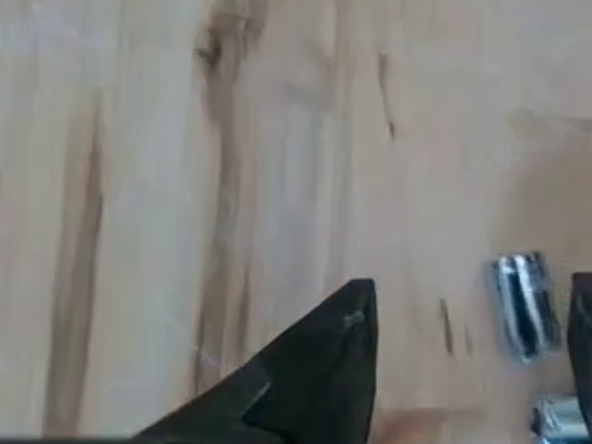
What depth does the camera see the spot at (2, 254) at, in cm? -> Roughly 16.9 cm.
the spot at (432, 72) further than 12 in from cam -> no
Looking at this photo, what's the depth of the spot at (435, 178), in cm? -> The depth is 16.8 cm.
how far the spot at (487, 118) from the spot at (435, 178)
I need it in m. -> 0.024 m
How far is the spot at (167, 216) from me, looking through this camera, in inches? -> I'd estimate 6.7 in.
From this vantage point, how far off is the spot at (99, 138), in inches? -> Maybe 6.8 in.
